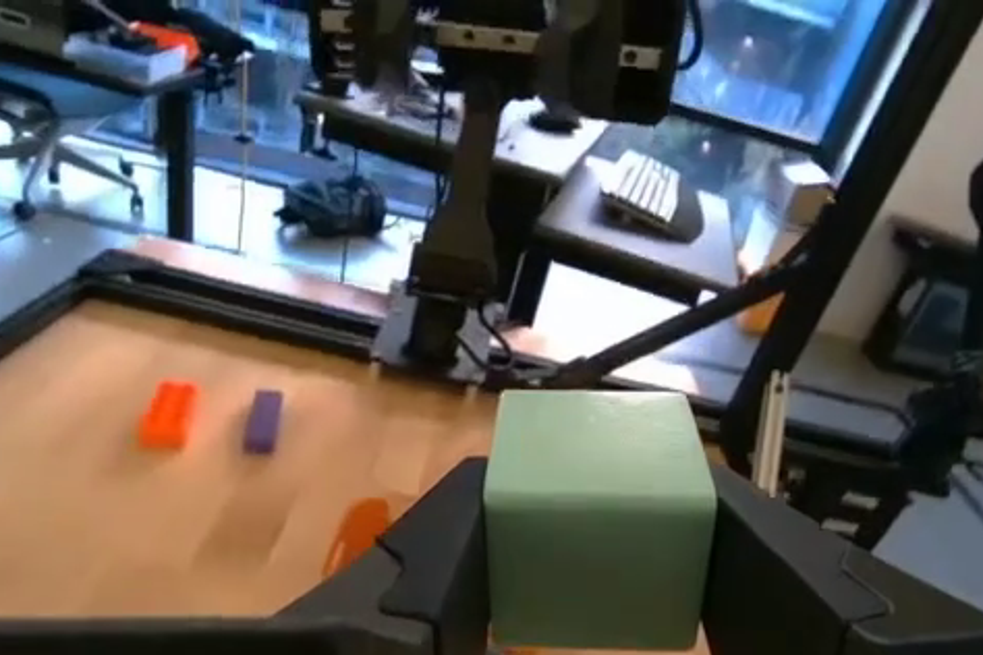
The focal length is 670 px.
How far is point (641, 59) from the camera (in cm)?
36.2
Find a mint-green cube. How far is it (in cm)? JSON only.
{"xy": [596, 483], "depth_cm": 8.9}
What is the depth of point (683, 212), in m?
1.341
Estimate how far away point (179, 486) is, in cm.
53.1
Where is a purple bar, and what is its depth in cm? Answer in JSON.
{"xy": [264, 415], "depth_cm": 60.6}
